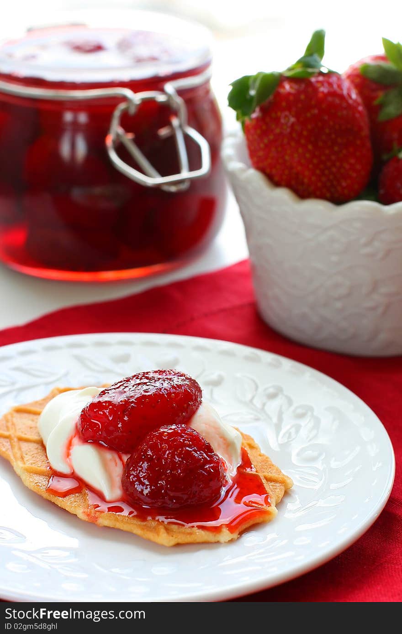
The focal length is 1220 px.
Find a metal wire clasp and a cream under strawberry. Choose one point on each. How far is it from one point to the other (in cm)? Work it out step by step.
Metal wire clasp: at (164, 132), depth ~ 40.5 cm
Cream under strawberry: at (140, 423), depth ~ 30.0 cm
Offset across the image ~ 8.8 cm
Depth offset = 40.5 - 30.0 = 10.5 cm
Distance = sqrt(offset across the image**2 + depth offset**2) = sqrt(8.8**2 + 10.5**2) = 13.7 cm
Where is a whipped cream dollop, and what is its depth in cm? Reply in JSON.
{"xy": [110, 459], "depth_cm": 30.1}
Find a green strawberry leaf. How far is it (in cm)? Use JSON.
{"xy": [270, 81], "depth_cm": 35.9}
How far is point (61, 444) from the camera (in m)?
0.307
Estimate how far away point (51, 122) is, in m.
0.393
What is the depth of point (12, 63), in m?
0.393
